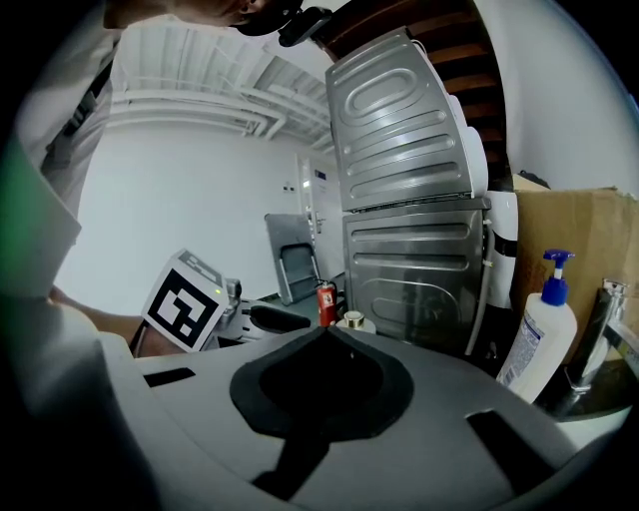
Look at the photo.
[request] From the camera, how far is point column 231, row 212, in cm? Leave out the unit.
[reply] 147.7
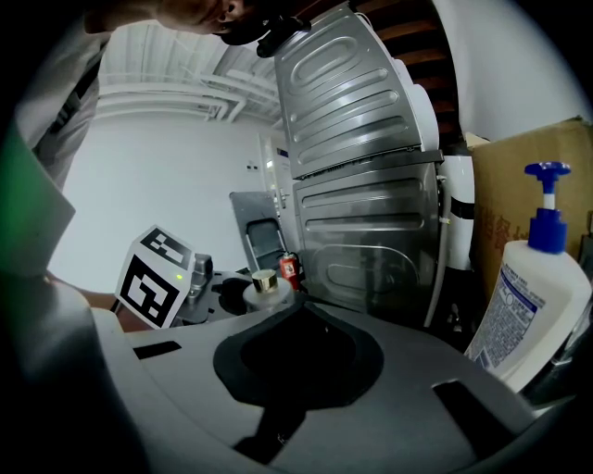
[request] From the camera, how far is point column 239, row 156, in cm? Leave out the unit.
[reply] 172.3
